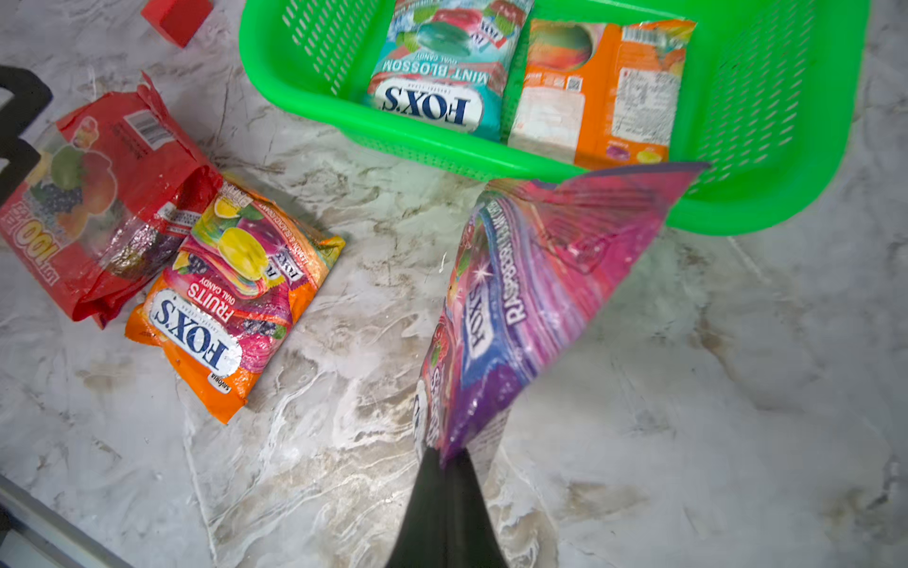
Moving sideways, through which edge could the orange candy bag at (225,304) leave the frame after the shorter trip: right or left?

left

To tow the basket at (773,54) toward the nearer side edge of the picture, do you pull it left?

no

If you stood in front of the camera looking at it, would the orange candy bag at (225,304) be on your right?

yes

